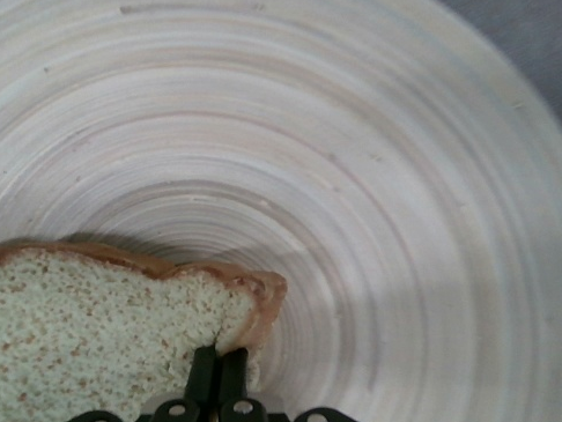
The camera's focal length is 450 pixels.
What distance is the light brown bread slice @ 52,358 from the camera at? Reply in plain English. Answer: The z-distance from the camera to the light brown bread slice @ 52,358 is 6.1 in.
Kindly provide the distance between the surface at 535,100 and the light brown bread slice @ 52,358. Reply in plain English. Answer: The distance separating the surface at 535,100 and the light brown bread slice @ 52,358 is roughly 7.4 in.
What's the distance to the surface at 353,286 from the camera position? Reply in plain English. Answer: The surface at 353,286 is at a depth of 7.0 in.
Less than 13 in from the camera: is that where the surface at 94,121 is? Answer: Yes.
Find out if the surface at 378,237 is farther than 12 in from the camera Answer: No.
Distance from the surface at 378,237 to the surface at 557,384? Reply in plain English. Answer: A straight line from the surface at 557,384 to the surface at 378,237 would be 3.2 in long.
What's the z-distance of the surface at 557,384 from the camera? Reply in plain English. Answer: In this image, the depth of the surface at 557,384 is roughly 6.5 in.
